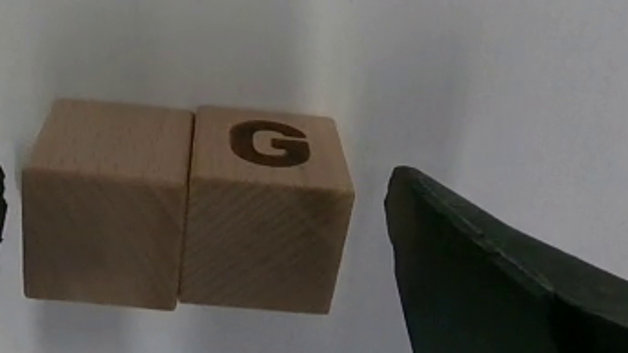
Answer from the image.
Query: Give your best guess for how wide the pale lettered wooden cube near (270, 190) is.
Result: 2.9 centimetres.
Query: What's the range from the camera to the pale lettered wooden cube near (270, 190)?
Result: 12.7 centimetres.
